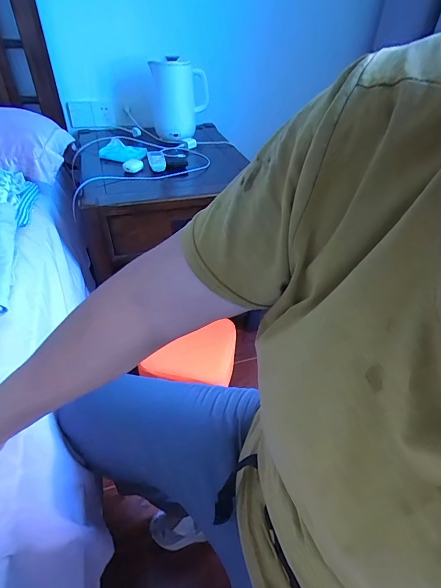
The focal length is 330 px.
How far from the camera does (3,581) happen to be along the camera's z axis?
1.129ft

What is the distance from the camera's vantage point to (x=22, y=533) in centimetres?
38.7

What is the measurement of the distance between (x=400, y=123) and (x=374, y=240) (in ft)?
0.205

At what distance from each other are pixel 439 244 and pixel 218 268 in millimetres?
153

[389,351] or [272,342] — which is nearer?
[389,351]

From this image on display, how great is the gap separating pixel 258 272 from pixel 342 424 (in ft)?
0.395

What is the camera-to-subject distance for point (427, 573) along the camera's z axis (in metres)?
0.165

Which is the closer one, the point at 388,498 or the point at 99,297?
the point at 388,498

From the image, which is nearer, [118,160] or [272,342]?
[272,342]

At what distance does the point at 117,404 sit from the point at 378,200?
1.541ft

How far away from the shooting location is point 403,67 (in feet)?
0.603

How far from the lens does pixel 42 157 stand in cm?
89.7

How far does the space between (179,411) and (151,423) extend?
0.046 metres

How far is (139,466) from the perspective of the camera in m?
0.495

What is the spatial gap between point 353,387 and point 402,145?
142mm

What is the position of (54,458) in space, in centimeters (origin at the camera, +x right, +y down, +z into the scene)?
(-24.9, 24.6, 50.1)

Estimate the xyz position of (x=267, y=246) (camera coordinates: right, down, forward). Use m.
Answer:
(0.035, -0.036, 0.252)

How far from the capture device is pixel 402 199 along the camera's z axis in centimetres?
18.4

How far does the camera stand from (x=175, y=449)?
49.0 centimetres

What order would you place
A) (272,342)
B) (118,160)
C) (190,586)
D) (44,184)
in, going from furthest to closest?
(118,160) > (44,184) > (190,586) > (272,342)

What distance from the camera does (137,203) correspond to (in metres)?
0.875

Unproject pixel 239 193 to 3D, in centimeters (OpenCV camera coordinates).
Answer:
(1.4, -7.6, 25.2)

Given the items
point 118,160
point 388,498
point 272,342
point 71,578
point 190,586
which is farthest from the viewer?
point 118,160
